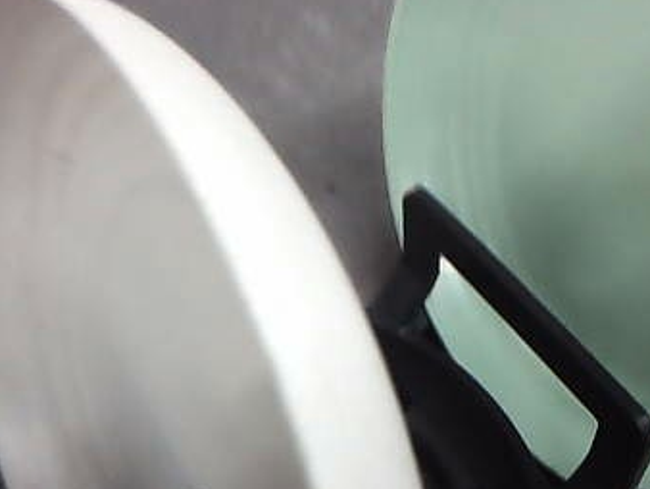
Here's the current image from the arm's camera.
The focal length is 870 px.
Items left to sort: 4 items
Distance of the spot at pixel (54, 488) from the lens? Approximately 256 millimetres
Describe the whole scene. A large round object with a bright white rim fills the left side, and part of a pale green round object is on the right. Between them, a black frame-like piece with an open slot overlaps the green object. The background is a plain grey surface, and the view is close and slightly blurry.
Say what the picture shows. The picture is a close-up of a white-rimmed round object and a pale green round object on a grey surface, with a black slotted piece between them.
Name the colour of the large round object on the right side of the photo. Pale green
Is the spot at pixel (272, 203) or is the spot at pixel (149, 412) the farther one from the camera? The spot at pixel (149, 412)
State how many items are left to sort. There are 4 items left to sort.
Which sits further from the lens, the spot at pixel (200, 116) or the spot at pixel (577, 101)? The spot at pixel (577, 101)
